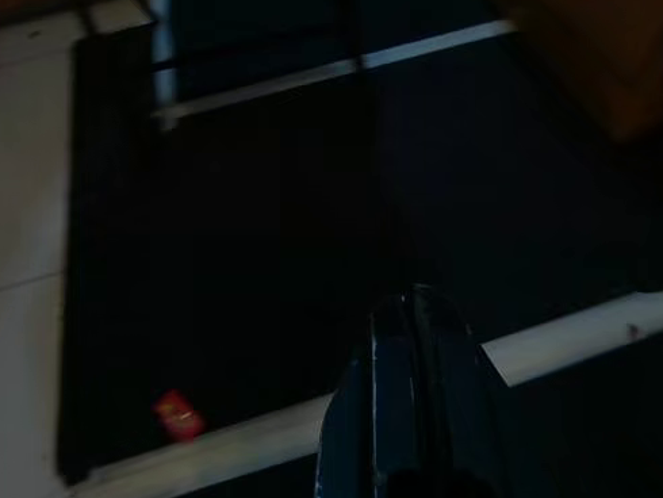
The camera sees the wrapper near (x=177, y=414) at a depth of 770 mm.
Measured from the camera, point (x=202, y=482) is 729 mm away.
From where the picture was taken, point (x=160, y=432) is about 767 mm away.
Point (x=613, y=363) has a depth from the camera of 695 mm.
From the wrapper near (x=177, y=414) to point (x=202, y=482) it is 95 mm.
